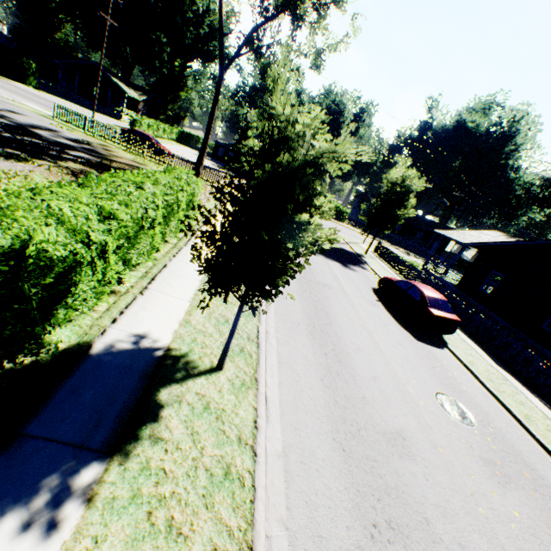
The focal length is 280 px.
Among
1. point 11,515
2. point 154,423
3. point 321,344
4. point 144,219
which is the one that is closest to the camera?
point 11,515

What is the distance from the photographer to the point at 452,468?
5.81 m

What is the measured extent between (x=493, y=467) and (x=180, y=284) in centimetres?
891

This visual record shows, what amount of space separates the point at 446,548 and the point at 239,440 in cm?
358

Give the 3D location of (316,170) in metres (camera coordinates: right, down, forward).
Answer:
(0.70, -1.81, 4.72)

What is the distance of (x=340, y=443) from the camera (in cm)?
522

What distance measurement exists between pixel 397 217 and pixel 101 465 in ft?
80.3

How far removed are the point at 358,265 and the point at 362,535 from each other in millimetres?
17708

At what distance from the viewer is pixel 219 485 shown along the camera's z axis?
3664mm

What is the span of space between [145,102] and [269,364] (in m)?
61.8

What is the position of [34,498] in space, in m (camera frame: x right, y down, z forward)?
(-2.51, 2.33, 2.88)

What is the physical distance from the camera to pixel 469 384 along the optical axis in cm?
988

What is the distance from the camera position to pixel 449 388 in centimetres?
895

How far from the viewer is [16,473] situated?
2.99 m

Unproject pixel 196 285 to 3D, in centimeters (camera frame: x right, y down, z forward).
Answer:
(-232, 29, 811)

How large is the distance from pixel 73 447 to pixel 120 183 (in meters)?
5.67

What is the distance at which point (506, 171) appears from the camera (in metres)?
63.5

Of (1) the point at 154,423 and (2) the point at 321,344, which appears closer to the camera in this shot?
(1) the point at 154,423

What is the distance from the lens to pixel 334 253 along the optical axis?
67.8 feet

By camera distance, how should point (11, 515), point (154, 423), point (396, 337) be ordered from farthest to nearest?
point (396, 337) → point (154, 423) → point (11, 515)

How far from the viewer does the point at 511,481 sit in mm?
6195

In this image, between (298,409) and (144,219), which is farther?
(144,219)

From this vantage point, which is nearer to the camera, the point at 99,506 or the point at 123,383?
the point at 99,506
